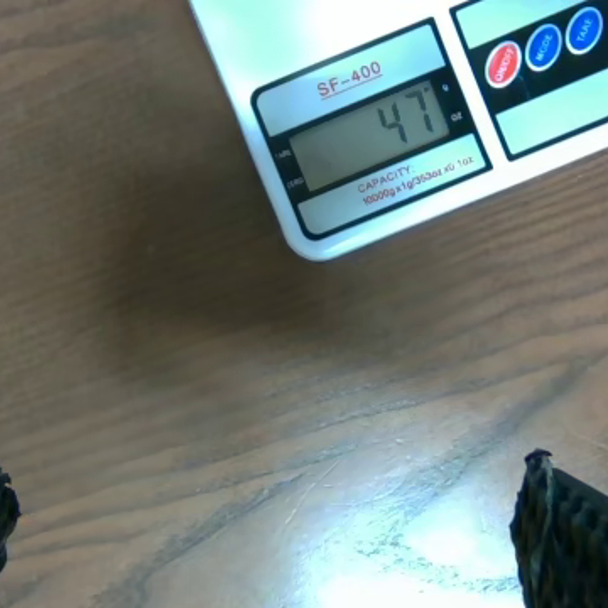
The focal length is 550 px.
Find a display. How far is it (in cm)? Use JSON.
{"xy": [374, 134], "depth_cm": 18.5}
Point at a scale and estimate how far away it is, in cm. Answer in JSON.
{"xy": [416, 102], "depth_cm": 18.4}
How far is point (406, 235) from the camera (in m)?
0.198
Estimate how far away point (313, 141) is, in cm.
18.6
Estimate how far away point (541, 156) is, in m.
0.183
